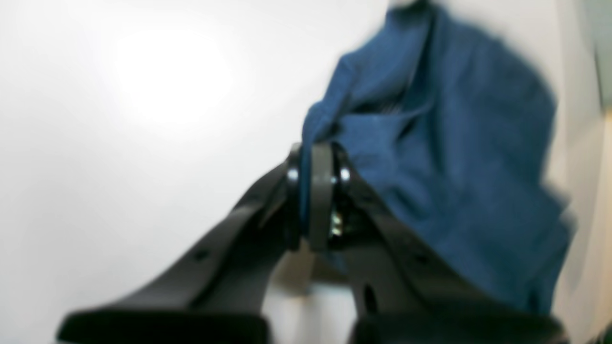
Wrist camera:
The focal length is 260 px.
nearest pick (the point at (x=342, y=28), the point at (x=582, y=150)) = point at (x=342, y=28)
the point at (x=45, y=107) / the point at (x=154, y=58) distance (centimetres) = 6
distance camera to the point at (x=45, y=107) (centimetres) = 13
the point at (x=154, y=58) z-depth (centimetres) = 15
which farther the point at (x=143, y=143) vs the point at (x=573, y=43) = point at (x=573, y=43)
